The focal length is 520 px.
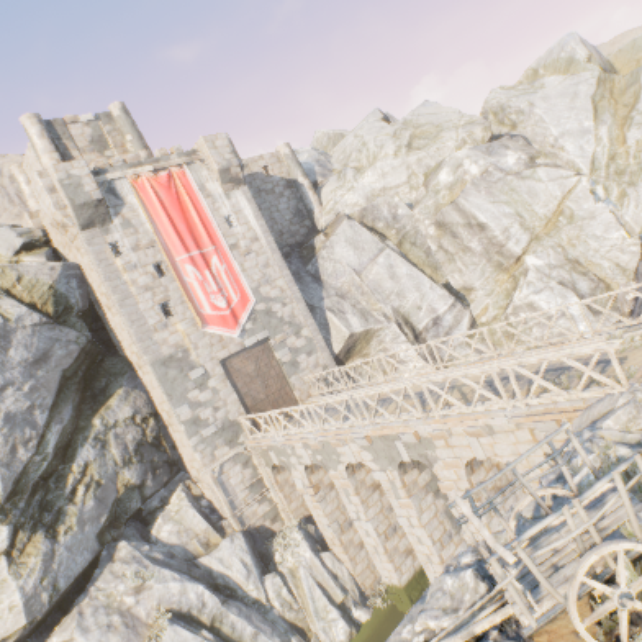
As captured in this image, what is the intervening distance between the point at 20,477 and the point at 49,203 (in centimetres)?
1129

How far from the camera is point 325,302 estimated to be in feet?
102

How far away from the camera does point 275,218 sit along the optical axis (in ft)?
108

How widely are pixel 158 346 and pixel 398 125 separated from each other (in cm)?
2391

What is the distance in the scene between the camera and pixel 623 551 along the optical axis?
550 centimetres

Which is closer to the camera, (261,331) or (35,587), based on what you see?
(35,587)

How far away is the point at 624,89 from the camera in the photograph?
29.8 m

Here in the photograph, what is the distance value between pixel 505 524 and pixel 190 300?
67.9 ft

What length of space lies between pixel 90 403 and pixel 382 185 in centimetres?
2162

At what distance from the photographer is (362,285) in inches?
1239

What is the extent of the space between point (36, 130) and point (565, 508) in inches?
1220

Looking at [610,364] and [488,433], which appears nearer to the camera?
[610,364]

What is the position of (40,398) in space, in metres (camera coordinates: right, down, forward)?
(-10.99, 3.03, 21.38)

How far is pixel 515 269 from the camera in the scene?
29.4 meters

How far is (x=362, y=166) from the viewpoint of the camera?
116ft

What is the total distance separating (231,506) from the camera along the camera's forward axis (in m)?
24.3

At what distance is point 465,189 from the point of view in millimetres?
30906

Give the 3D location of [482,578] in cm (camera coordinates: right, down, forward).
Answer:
(223, 353, 713)

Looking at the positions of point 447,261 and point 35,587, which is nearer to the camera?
point 35,587

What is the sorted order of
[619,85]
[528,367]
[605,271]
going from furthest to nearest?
[619,85] > [605,271] > [528,367]

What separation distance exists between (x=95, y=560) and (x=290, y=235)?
20324 mm

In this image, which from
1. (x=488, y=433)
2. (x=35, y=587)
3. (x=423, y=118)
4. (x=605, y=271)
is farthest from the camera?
(x=423, y=118)

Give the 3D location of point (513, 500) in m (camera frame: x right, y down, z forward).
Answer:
(6.12, 5.64, 16.33)
